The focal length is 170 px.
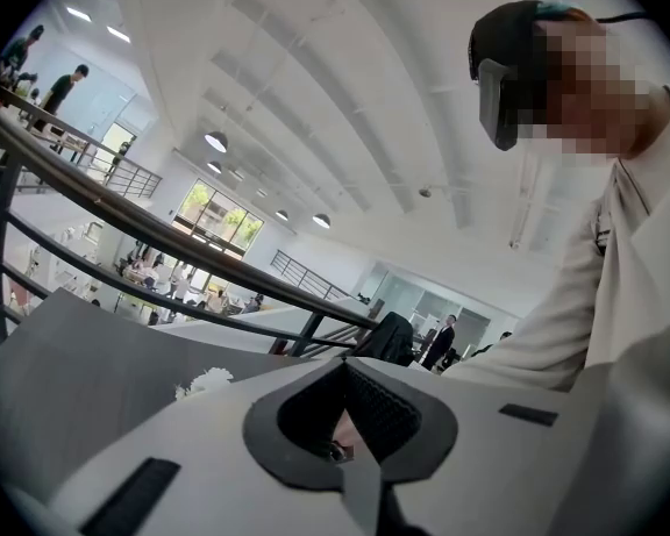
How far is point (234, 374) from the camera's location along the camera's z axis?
1.330 feet

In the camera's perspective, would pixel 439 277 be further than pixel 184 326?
Yes

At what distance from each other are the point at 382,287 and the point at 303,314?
2.98m

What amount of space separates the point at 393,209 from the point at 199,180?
229.36 inches

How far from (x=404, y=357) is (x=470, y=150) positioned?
8.285 feet

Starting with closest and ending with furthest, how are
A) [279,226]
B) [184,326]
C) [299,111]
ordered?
[184,326], [299,111], [279,226]

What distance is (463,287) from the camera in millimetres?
2644

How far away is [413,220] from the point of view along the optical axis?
380.4 cm

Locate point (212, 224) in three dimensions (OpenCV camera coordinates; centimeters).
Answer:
(-402.7, -141.2, 508.6)

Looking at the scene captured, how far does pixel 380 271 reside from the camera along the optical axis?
4723mm

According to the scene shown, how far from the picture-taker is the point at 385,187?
3457mm

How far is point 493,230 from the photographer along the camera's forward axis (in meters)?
2.46

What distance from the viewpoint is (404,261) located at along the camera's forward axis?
3.58 m

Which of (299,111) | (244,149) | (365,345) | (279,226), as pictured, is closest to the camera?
(365,345)

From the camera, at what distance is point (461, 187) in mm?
2185

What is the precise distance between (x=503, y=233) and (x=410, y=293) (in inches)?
102.35

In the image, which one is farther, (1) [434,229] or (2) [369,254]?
(2) [369,254]

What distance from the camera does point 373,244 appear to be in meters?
4.24

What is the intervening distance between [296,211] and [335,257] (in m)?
2.55

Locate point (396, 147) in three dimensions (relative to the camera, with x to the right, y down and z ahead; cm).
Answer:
(95.8, -195.4, 240.5)

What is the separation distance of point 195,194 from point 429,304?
7.39 meters

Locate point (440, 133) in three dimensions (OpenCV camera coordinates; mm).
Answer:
(1247, -1645, 1609)

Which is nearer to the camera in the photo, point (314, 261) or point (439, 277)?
point (439, 277)
